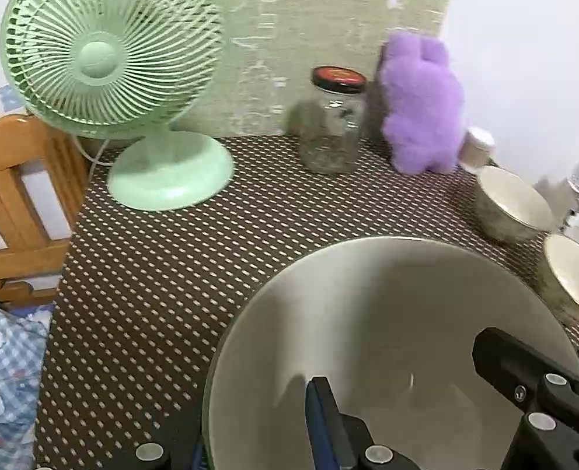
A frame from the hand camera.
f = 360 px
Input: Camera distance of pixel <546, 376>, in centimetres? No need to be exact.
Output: 7
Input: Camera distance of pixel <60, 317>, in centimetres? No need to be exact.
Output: 30
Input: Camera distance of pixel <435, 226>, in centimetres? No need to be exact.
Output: 45
